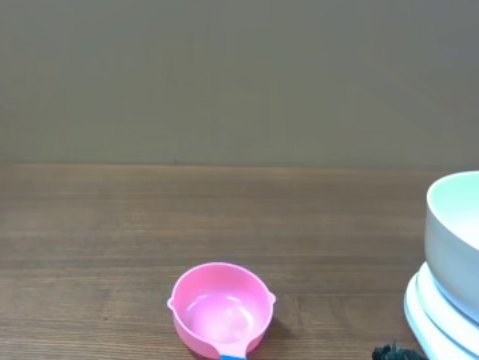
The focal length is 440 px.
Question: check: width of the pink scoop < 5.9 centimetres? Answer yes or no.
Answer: no

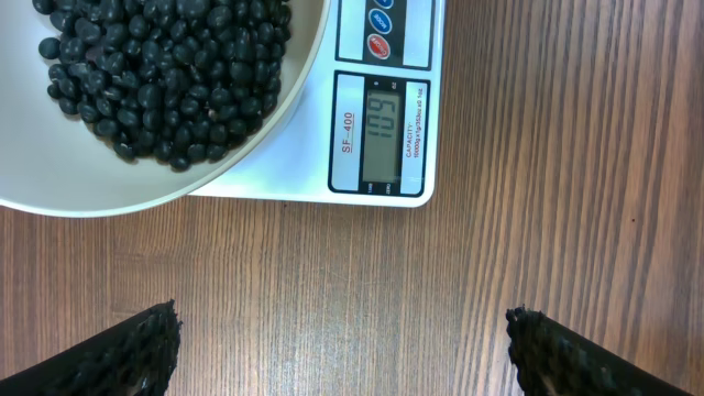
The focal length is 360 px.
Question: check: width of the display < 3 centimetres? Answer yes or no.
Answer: yes

